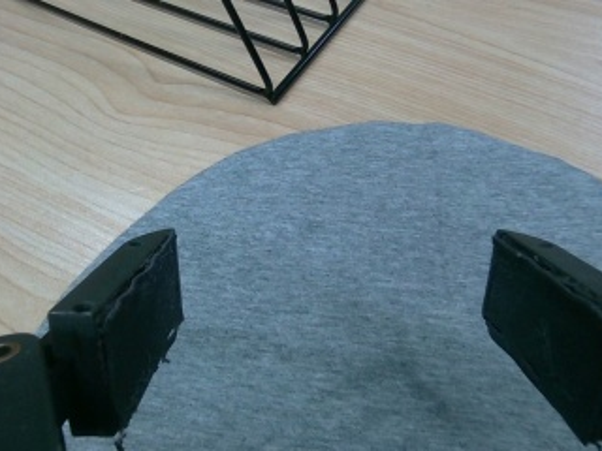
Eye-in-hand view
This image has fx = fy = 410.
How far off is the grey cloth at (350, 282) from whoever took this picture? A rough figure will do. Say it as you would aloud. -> fourteen centimetres
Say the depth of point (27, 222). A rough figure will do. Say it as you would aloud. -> sixteen centimetres
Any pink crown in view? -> no
